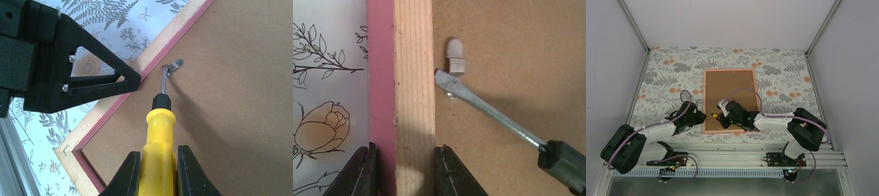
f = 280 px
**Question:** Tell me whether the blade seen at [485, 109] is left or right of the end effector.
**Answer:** Right

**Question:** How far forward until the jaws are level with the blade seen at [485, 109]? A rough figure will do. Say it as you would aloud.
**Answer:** One inch

